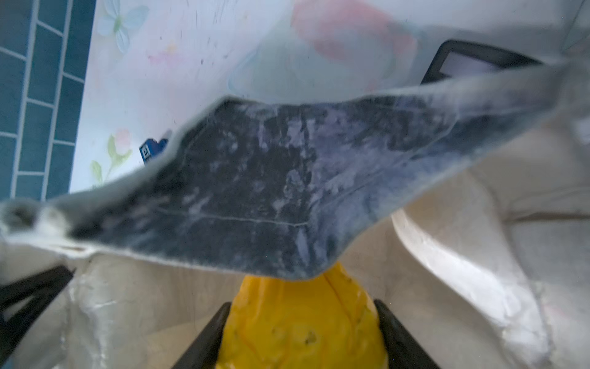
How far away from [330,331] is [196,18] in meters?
0.440

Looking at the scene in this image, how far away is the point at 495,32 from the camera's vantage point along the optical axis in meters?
0.241

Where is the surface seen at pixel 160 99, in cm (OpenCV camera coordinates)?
(-23.8, -14.9, 35.3)

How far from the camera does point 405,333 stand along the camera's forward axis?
0.072 metres

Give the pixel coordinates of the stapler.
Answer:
[149,149]

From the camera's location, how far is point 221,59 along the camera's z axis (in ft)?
1.060

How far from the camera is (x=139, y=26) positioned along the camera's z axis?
0.360m

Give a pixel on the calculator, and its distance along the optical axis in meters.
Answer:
(463, 61), 0.214 meters

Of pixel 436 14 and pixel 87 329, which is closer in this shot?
pixel 87 329

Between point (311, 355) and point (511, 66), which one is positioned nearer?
point (311, 355)

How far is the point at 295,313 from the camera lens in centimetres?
6.8

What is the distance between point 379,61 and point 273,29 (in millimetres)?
159

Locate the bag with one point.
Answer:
(287, 178)

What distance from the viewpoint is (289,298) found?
0.233 feet

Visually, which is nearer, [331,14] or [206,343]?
[206,343]

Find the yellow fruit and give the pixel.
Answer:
[300,326]

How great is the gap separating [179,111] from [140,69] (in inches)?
4.36

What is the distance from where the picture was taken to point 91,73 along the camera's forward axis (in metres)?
0.392

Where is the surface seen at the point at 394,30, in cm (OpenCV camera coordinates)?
(12.1, -19.4, 26.5)

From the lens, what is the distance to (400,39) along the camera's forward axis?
10.38 inches

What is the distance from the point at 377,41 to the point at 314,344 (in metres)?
0.322
